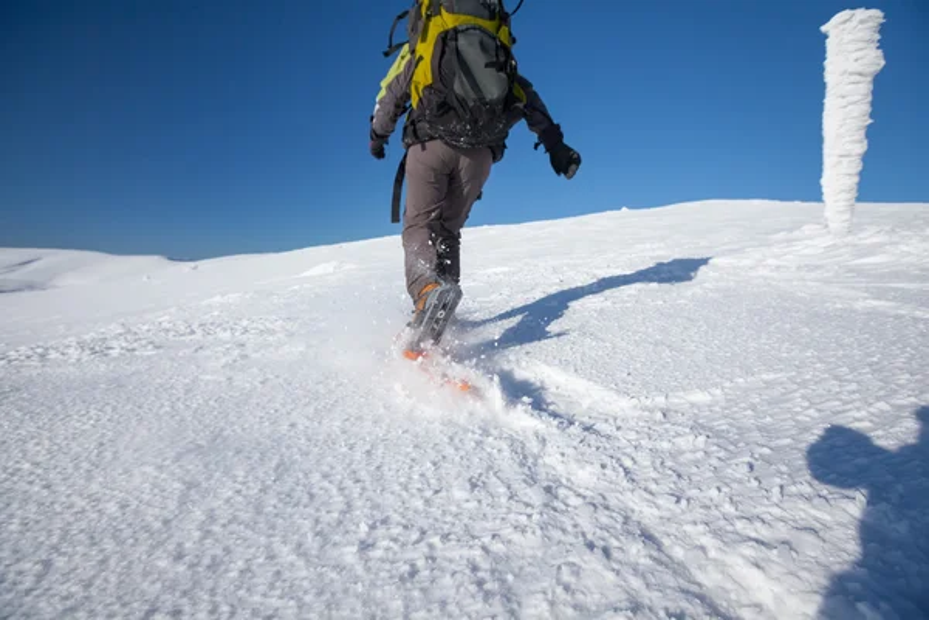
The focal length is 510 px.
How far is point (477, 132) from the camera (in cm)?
227.9
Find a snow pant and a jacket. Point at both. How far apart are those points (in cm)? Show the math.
Snow pant: at (438, 210), depth ≈ 247.0 cm
Jacket: at (420, 126), depth ≈ 233.7 cm
Gap in the image plane ≈ 36.4 cm
Depth gap = 247.0 − 233.7 = 13.3 cm
Total distance = √(gap in the image plane² + depth gap²) = √(36.4² + 13.3²) = 38.8 cm
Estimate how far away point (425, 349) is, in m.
2.304
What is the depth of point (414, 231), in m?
2.470
